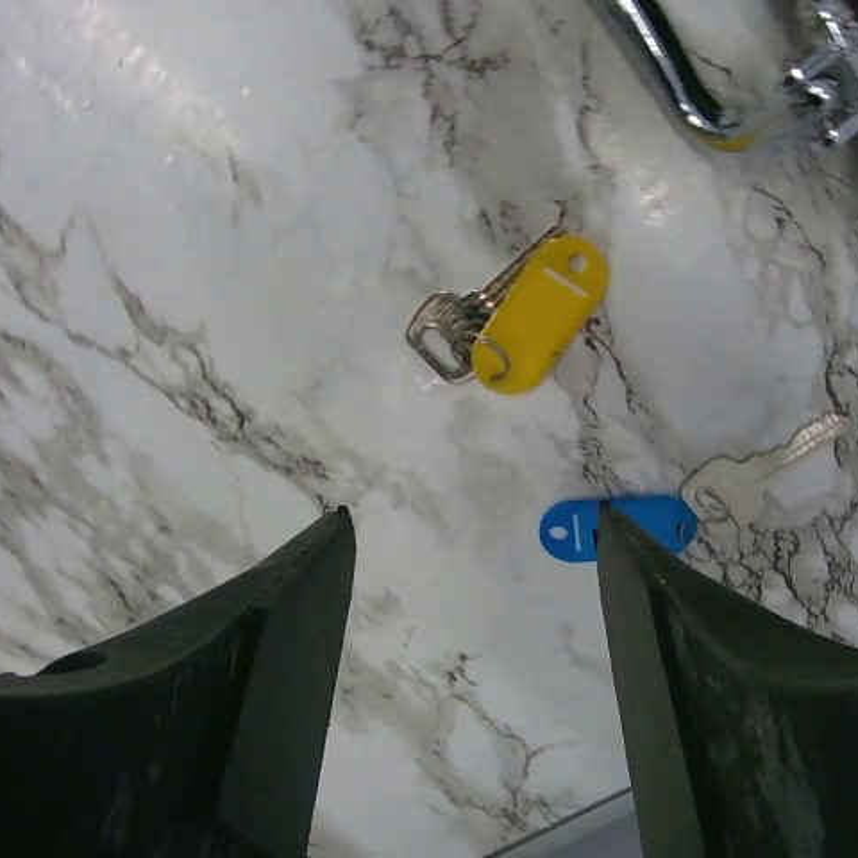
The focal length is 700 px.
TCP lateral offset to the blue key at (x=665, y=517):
Right 5.8 centimetres.
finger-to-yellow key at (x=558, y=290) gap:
7.5 centimetres.
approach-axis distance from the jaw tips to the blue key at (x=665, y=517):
4.0 centimetres.
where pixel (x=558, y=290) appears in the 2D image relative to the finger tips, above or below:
Above.
